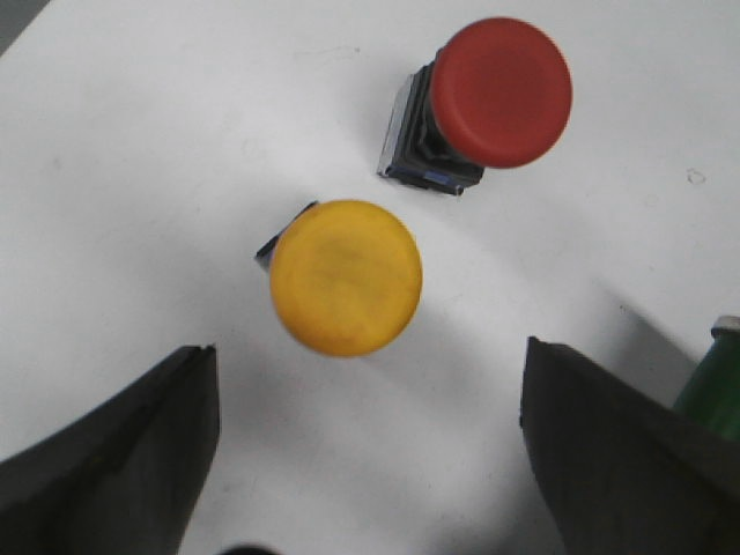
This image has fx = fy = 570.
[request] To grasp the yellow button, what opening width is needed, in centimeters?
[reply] 3.8 cm
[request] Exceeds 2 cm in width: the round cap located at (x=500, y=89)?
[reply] yes
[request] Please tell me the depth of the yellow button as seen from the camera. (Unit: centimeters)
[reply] 13.9 cm
